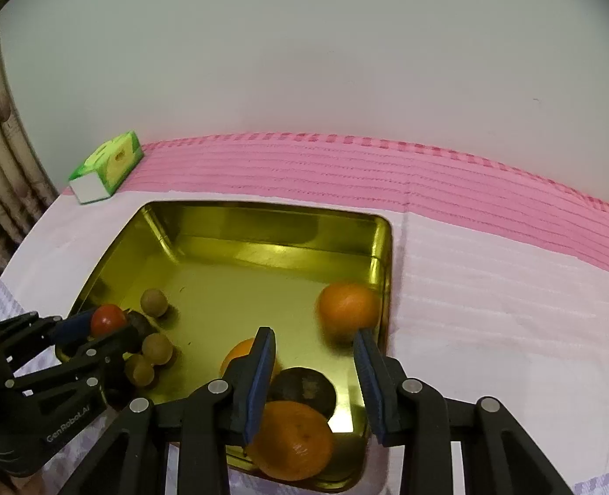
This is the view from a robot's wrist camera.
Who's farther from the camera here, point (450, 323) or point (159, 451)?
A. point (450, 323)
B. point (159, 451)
A.

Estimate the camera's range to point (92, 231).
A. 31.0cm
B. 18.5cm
A.

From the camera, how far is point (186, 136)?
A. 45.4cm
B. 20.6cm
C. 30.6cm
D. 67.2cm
A.

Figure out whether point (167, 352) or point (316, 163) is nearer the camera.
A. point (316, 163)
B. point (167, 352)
B.

